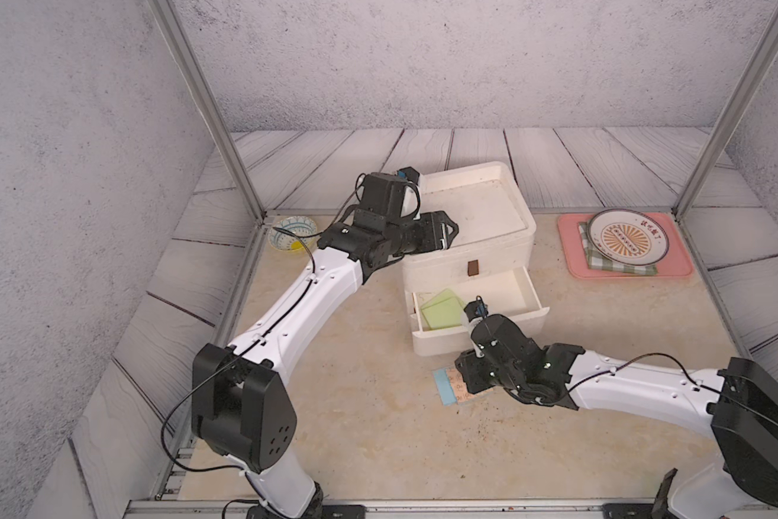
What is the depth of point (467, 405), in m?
0.89
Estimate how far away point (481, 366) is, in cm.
74.3
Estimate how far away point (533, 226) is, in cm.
86.8
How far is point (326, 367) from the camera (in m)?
0.94
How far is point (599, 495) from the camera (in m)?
0.78
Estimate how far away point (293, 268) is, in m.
1.12
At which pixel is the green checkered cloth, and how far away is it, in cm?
(595, 260), 110.4 cm
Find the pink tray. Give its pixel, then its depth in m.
(677, 262), 1.112 m
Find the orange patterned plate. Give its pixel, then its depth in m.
(631, 237), 1.160 m
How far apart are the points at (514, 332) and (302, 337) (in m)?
0.30
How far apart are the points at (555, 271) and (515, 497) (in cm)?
52.1
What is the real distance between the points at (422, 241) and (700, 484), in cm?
51.1
